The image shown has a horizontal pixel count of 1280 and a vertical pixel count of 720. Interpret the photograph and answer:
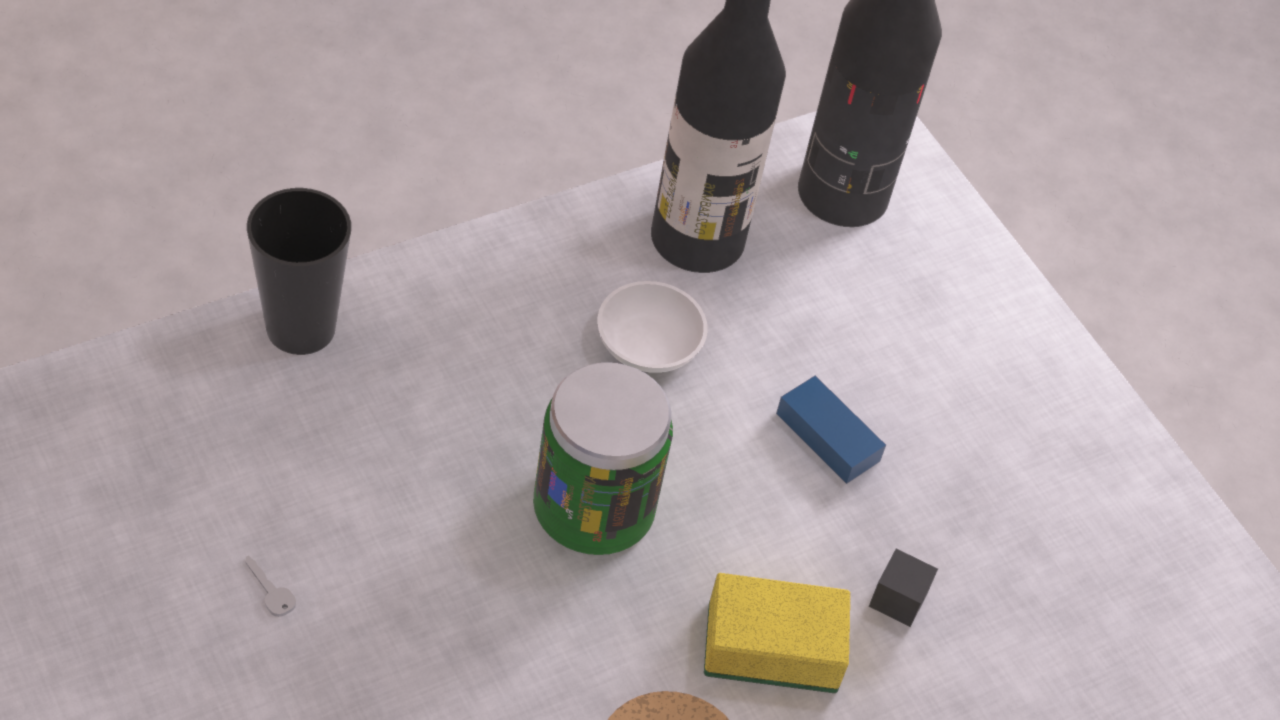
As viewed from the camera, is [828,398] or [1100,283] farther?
[1100,283]

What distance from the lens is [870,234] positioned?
5.509 ft

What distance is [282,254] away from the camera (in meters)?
1.52

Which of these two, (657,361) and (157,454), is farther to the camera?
(657,361)

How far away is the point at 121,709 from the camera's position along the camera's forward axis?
1.35 meters

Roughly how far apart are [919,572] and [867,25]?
402mm

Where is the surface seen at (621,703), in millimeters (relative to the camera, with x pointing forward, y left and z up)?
(1395, 12, -229)

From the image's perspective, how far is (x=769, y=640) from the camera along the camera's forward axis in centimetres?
139.1

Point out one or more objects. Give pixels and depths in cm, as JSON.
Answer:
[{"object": "sponge", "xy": [777, 633], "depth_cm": 139.5}, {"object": "cube", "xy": [903, 587], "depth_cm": 143.8}]

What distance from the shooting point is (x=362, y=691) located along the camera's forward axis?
1378mm

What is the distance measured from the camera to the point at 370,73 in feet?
8.64

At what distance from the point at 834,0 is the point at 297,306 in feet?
4.90

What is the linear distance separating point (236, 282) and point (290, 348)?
0.90 metres

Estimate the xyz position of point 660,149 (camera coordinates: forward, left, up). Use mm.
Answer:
(2611, -26, 263)

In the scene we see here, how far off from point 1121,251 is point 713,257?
111.9cm

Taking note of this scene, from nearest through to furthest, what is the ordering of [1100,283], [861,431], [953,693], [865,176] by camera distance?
[953,693]
[861,431]
[865,176]
[1100,283]

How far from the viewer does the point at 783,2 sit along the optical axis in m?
2.80

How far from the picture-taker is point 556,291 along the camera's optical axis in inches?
63.18
